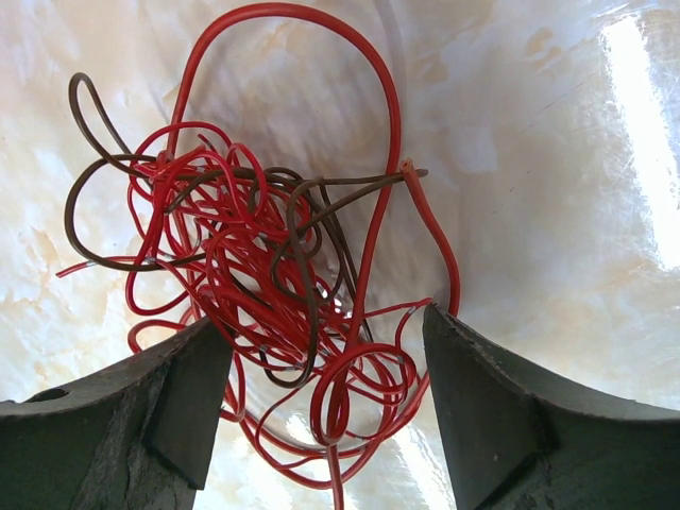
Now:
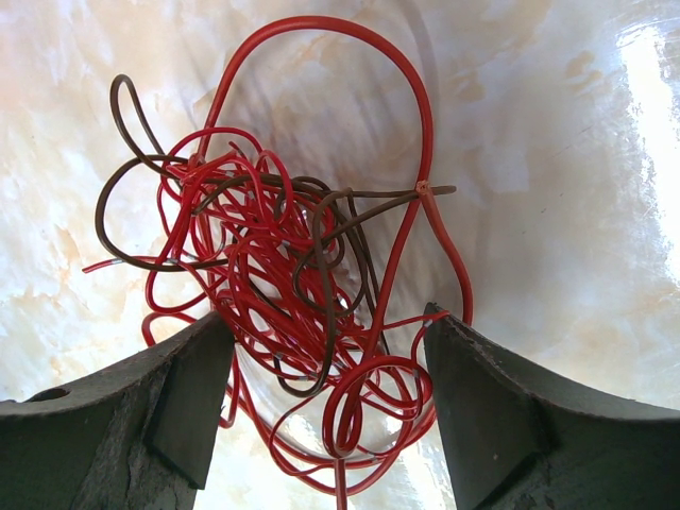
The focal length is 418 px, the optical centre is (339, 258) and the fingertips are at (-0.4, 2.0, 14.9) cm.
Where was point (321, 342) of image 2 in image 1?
[305, 332]
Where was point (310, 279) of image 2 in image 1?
[289, 270]
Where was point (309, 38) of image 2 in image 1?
[273, 26]
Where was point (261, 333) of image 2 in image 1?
[245, 326]
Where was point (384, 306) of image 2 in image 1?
[363, 291]
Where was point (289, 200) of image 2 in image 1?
[263, 192]
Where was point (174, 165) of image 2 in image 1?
[142, 163]
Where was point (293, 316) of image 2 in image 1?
[275, 307]
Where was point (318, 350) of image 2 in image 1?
[302, 340]
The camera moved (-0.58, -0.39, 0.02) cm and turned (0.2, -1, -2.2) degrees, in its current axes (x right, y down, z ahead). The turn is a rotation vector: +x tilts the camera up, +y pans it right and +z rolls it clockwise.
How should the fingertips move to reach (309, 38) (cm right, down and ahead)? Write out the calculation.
Same point in image 1: (273, 26)
Lens distortion: small
With the camera's turn undone = (273, 26) rotated by (-0.2, 1, 2.2) degrees = (289, 26)
Parallax in x = 289 - 309 = -20 px
Pixels from centre = 289 - 339 = -50 px
Depth = (focal length · move right - pixels from centre · move ahead) / parallax = (418 · (-0.58) - (-50) · 0.02) / (-20) = (-242.44 - (-1)) / (-20) = -241.44 / (-20) = 12.1 cm
Right of the camera = (x - centre x) · depth / focal length = (309 - 339) · 12.1 / 418 = -0.9 cm
Down from the camera = (y - centre y) · depth / focal length = (38 - 258) · 12.1 / 418 = -6.4 cm
From the fingertips = (right, down, depth) - fingertips = (-0.9, -6.4, 12.1) - (-0.4, 2.0, 14.9) = (-0.5, -8.4, -2.8) cm
Between the fingers? no
